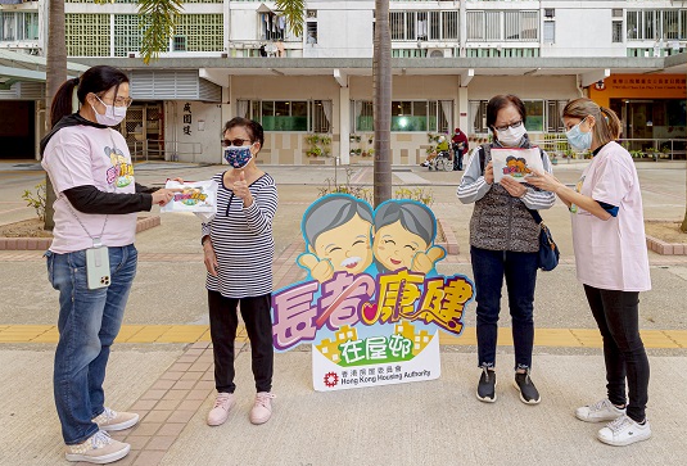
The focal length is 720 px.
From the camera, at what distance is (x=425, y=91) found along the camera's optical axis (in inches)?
1319

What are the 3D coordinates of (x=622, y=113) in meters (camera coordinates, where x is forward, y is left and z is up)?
(34.10, -13.24, 5.67)

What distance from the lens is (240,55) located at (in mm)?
34114

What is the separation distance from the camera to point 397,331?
464 centimetres

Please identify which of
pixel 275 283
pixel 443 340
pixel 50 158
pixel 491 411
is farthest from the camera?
pixel 275 283

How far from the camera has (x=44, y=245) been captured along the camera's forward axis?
9.61 m

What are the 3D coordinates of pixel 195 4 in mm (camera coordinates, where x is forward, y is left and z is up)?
(33394, 6906, 10689)

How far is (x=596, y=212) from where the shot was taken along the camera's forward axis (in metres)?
3.76

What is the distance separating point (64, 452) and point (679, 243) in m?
8.41

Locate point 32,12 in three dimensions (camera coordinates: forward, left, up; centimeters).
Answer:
(3403, 1483, 1054)

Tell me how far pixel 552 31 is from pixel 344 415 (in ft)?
111

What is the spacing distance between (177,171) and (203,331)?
22.2m

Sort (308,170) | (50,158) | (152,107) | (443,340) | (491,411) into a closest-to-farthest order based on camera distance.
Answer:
(50,158)
(491,411)
(443,340)
(308,170)
(152,107)

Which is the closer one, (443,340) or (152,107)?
(443,340)

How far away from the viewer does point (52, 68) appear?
401 inches

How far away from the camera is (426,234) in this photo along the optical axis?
471 centimetres

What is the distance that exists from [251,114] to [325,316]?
30.2 m

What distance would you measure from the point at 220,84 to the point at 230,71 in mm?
1808

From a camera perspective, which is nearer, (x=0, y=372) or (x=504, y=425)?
(x=504, y=425)

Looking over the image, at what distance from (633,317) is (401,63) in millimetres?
27287

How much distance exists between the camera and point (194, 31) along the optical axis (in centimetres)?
3372

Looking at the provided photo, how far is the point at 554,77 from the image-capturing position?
33249 millimetres

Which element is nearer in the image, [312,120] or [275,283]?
[275,283]
